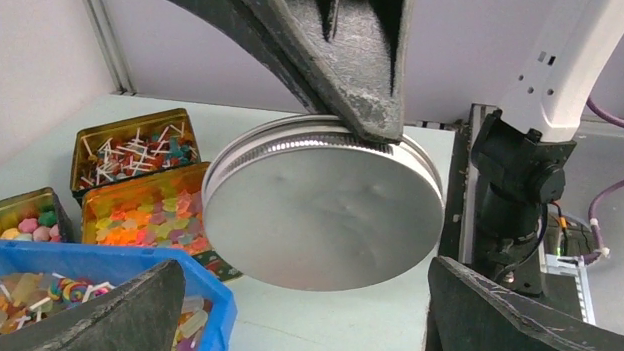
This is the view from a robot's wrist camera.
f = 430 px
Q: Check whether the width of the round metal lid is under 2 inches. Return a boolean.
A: False
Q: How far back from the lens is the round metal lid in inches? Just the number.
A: 5.4
